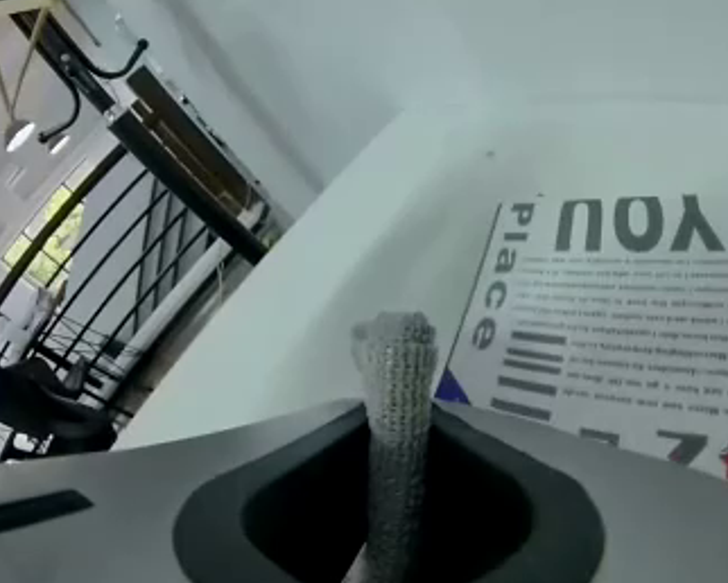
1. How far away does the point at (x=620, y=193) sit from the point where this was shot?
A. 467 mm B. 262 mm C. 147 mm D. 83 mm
C.
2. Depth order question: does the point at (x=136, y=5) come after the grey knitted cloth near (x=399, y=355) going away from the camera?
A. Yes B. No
A.
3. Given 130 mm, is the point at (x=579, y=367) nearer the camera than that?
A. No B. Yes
B.
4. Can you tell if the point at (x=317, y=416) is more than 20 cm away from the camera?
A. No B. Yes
A.
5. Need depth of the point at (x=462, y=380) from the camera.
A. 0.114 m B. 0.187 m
A.
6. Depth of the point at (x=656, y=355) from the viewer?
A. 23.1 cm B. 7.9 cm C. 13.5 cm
B.
